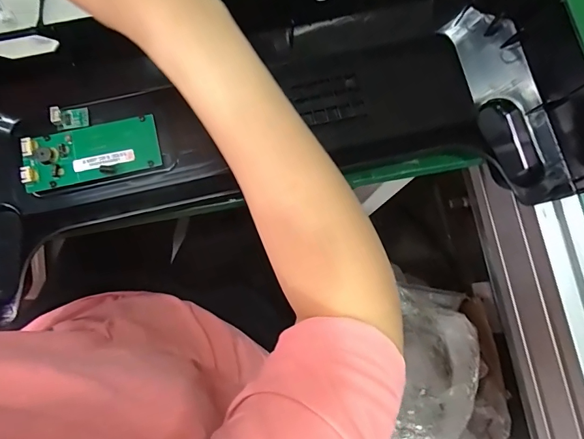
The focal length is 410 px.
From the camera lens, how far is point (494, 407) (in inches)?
34.24

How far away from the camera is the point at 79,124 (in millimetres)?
333

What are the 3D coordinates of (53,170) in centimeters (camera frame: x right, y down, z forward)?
(-19.4, -3.9, 32.2)

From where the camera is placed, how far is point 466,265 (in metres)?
1.06

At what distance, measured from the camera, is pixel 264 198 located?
0.825 feet

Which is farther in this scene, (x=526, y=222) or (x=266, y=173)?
(x=526, y=222)

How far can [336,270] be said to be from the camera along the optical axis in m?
0.26

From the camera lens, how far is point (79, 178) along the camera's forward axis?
32.6 centimetres

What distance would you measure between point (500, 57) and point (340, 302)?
0.26 metres

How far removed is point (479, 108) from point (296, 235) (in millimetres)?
224

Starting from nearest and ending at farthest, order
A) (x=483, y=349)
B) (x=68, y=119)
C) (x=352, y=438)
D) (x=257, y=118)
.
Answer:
(x=352, y=438), (x=257, y=118), (x=68, y=119), (x=483, y=349)

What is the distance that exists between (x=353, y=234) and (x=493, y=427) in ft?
2.69

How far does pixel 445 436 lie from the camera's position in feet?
2.49

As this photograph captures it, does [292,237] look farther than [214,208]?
No

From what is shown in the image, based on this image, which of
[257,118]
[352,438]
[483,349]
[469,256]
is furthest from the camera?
[469,256]

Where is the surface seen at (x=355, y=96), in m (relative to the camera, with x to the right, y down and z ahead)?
(0.055, -0.106, 0.361)

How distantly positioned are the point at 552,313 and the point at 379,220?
75.2cm

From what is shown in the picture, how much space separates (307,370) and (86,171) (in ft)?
0.77

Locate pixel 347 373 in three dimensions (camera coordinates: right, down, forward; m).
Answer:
(0.030, 0.084, 0.226)

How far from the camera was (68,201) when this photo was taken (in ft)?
1.08

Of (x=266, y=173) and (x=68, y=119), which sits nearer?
(x=266, y=173)

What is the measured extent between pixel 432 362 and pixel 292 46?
75.7cm

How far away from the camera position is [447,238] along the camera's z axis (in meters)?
1.07
